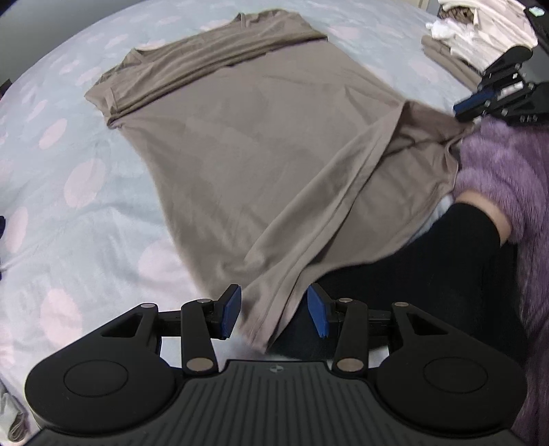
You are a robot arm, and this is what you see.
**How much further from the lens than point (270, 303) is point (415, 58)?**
19.8 centimeters

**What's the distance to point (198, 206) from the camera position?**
23.6 centimeters

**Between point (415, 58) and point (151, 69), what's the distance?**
50.8 centimeters

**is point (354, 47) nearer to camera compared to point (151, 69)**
no

